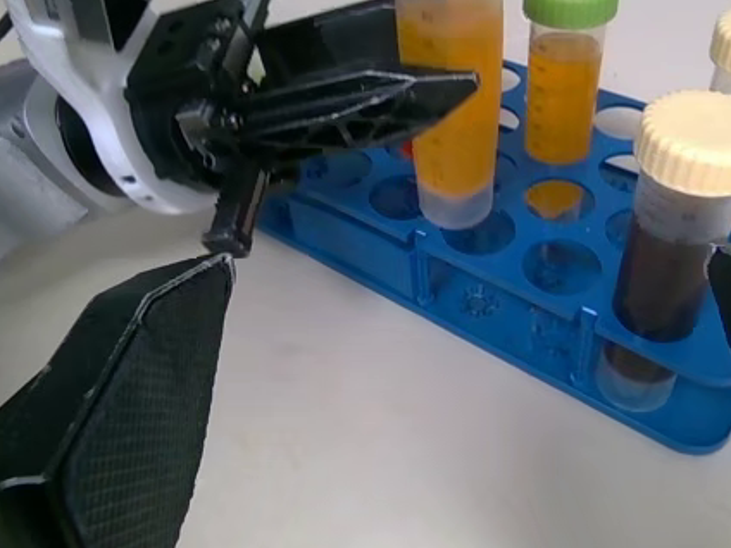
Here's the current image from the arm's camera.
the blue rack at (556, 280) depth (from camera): 24.3 cm
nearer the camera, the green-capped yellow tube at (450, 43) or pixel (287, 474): the green-capped yellow tube at (450, 43)
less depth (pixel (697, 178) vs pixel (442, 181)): pixel (697, 178)
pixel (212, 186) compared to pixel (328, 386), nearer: pixel (212, 186)
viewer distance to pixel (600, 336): 22.8 cm
